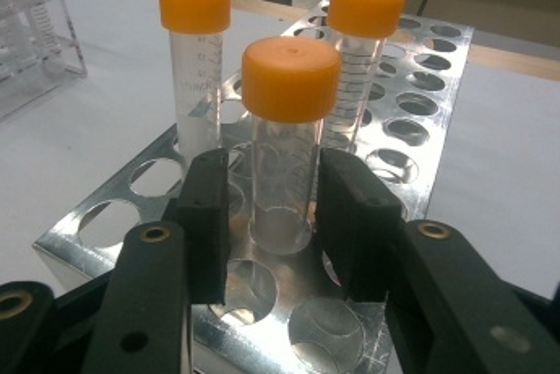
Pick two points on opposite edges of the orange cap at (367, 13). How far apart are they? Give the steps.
True size ≈ 2.0 cm
Opposite edges: (328, 13), (400, 13)
Size in pixels = 400 - 328 = 72 px
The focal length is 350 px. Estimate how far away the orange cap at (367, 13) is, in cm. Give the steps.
Depth = focal length · true size / size in pixels = 350 · 2.0 / 72 = 9.7 cm
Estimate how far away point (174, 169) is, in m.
0.130
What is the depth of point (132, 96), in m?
0.294
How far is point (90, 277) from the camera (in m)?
0.097
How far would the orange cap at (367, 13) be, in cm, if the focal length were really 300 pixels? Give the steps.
Depth = focal length · true size / size in pixels = 300 · 2.0 / 72 = 8.3 cm
